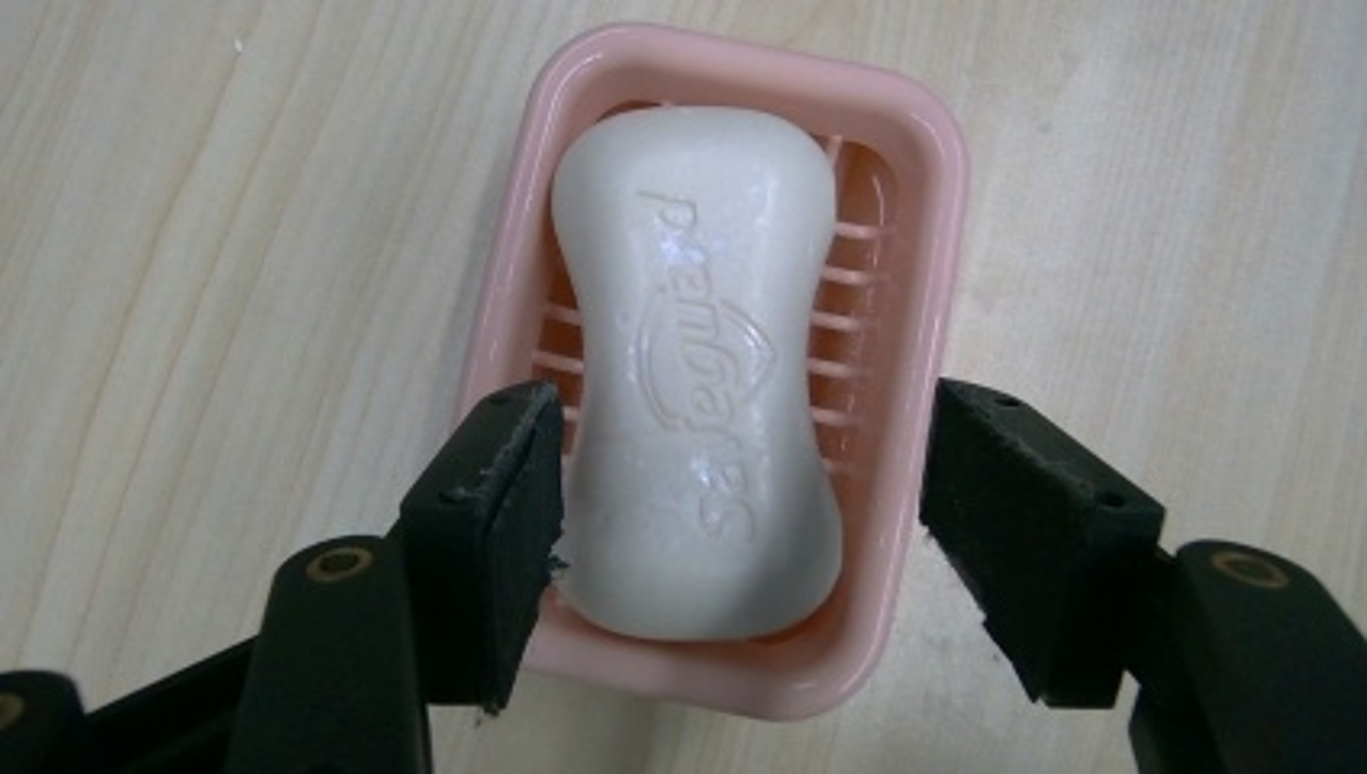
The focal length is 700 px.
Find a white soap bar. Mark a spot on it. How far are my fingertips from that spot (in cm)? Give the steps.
Where the fingertips would meet: pixel (743, 433), depth ~ 11.4 cm
White soap bar: pixel (698, 369), depth ~ 11.2 cm
Ahead = object depth - fingertip depth = 11.2 - 11.4 = -0.2 cm
Right of the fingertips ~ -0.7 cm
Down from the fingertips ~ -1.0 cm
Straight-line distance = sqrt(ahead**2 + right**2 + down**2) = sqrt((-0.2)**2 + (-0.7)**2 + (-1.0)**2) = 1.2 cm
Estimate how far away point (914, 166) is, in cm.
13.2
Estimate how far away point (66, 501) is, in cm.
15.7
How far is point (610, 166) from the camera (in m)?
0.116
